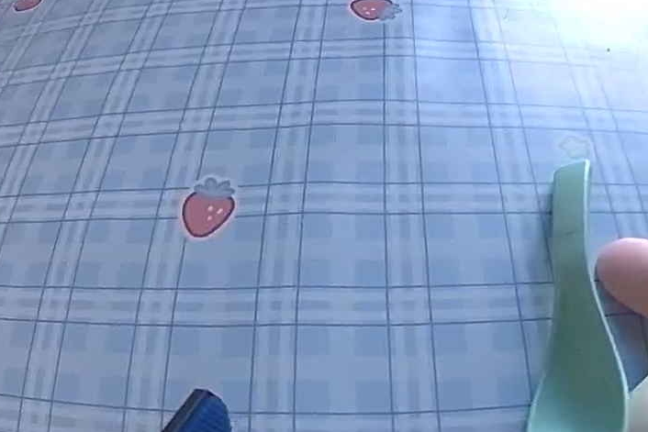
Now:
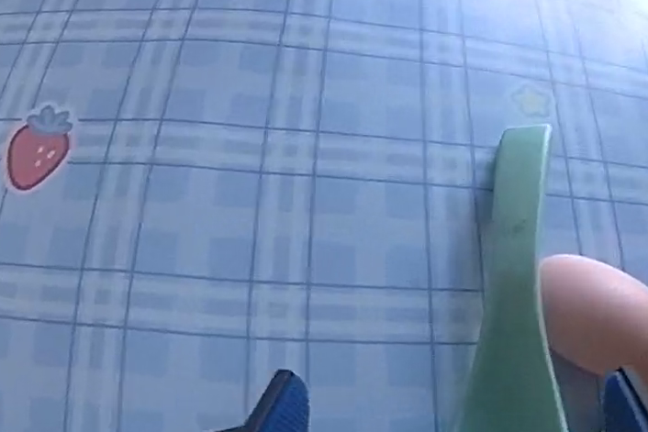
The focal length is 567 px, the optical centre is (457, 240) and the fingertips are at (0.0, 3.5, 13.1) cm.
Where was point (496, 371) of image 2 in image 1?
[567, 337]
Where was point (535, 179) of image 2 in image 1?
[580, 200]
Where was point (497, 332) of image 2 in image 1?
[564, 309]
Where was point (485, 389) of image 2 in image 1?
[560, 350]
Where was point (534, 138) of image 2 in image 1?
[577, 171]
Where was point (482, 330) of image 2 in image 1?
[554, 308]
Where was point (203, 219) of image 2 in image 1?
[347, 248]
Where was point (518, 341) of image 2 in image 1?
[580, 314]
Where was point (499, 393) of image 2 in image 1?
[572, 344]
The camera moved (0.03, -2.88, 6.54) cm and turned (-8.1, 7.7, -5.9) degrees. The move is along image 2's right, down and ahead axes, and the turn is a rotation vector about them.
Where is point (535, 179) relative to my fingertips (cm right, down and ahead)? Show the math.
In image 1: (580, 200)
Lens distortion: small
With the camera's turn undone = (580, 200) rotated by (8.1, -7.7, 5.9) degrees = (511, 129)
Shift in y = 129 - 179 = -50 px
Pixels from centre = 129 - 240 = -111 px
Depth = (focal length * move down - pixels from centre * move ahead) / shift = (567 * (-2.88) - (-111) * 6.54) / (-50) = (-1632.96 - (-725.94)) / (-50) = -907.02 / (-50) = 18.1 cm
Right of the camera = (x - centre x) * depth / focal length = (535 - 457) * 18.1 / 567 = 2.5 cm
Down from the camera = (y - centre y) * depth / focal length = (179 - 240) * 18.1 / 567 = -1.9 cm
From the fingertips = (right, down, depth) - fingertips = (2.5, -1.9, 18.1) - (0.0, 3.5, 13.1) = (2.5, -5.4, 5.0) cm
Would closing now pinch that exact spot? no
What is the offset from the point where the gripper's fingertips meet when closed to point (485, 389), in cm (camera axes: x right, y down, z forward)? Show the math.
In image 1: (560, 350)
Lens distortion: small
With the camera's turn undone = (560, 350) rotated by (8.1, -7.7, 5.9) degrees = (474, 273)
Shift in y = 273 - 389 = -116 px
Pixels from centre = 273 - 240 = 33 px
Depth = (focal length * move down - pixels from centre * move ahead) / shift = (567 * (-2.88) - 33 * 6.54) / (-116) = (-1632.96 - 215.82) / (-116) = -1848.78 / (-116) = 15.9 cm
Right of the camera = (x - centre x) * depth / focal length = (485 - 457) * 15.9 / 567 = 0.8 cm
Down from the camera = (y - centre y) * depth / focal length = (389 - 240) * 15.9 / 567 = 4.2 cm
From the fingertips = (right, down, depth) - fingertips = (0.8, 4.2, 15.9) - (0.0, 3.5, 13.1) = (0.8, 0.7, 2.8) cm
Would closing now pinch that exact spot? no
